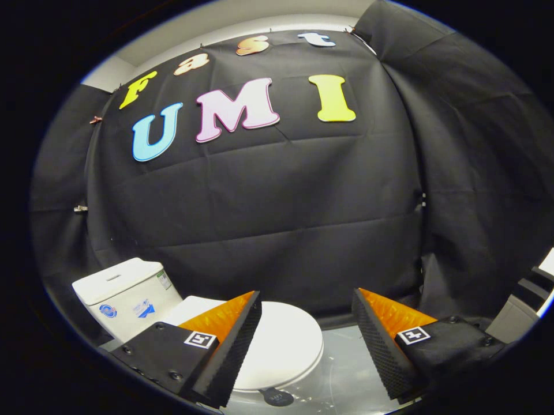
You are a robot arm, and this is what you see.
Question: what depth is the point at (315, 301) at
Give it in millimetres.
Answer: Close to 781 mm.

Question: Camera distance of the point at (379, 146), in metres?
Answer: Roughly 0.635 m from the viewpoint.

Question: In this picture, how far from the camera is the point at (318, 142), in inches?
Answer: Depth: 26.5 in.

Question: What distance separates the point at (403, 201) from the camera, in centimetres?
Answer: 65.1 cm or so.

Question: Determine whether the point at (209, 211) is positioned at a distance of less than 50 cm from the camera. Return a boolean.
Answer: False

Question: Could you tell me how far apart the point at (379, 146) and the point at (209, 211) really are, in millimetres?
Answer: 778 mm

